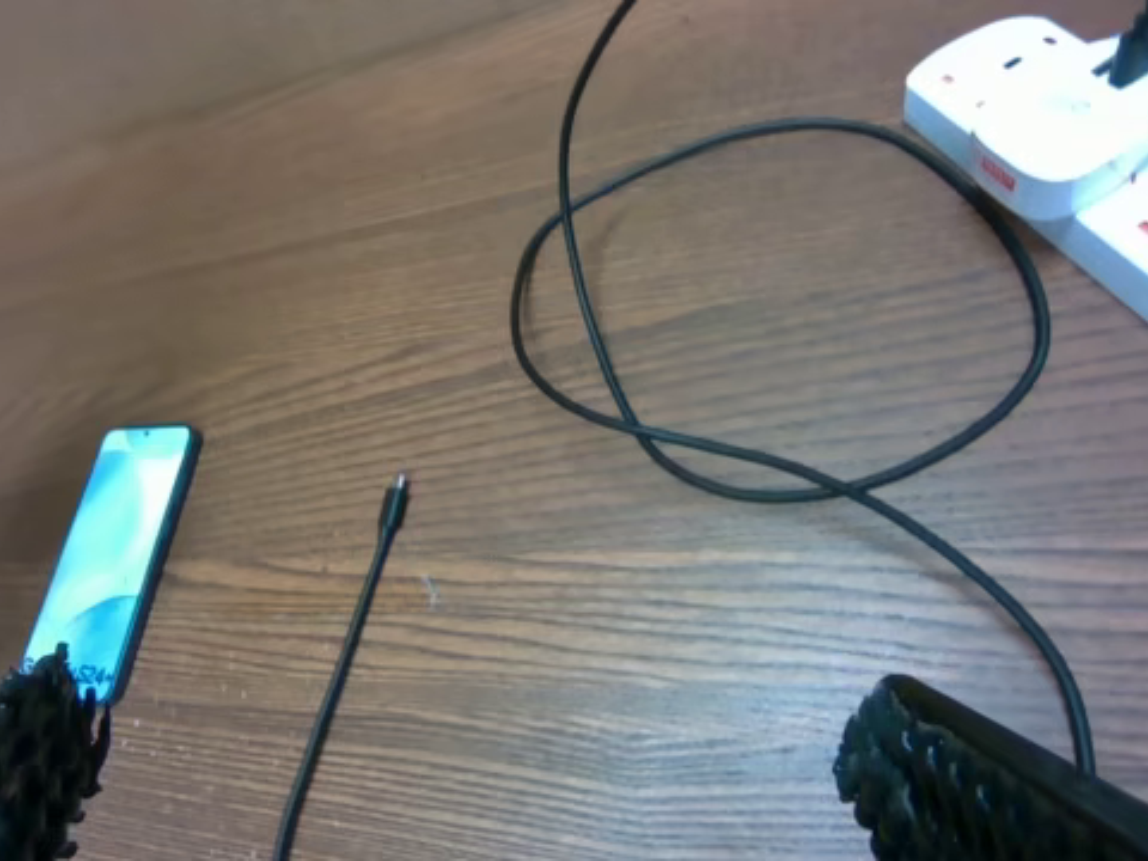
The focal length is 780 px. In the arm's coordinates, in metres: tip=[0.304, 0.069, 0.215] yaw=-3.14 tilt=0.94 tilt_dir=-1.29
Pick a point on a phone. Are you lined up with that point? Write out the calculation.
Phone: pixel (101, 594)
Going straight down, the gripper lands at: (710, 781)
Offset right in the image ≈ -0.316 m
Offset up in the image ≈ 0.095 m
Image right, in the arm's axes = (cos(yaw), sin(yaw)) = (cos(-3.14), sin(-3.14)) = (-1.000, -0.002)
Image up, in the arm's axes = (-sin(yaw), cos(yaw)) = (0.002, -1.000)
Move = offset right * image right + offset up * image up = -0.316 * (-1.000, -0.002) + 0.095 * (0.002, -1.000) = (0.316, -0.094) m
New position = tip + move = (0.304, 0.069) + (0.316, -0.094) = (0.620, -0.025) m
Distance to move = sqrt(0.316^2 + (-0.094)^2) = 0.330 m
Lined up (within 0.02 m)? 0.330 >= 0.02, so no
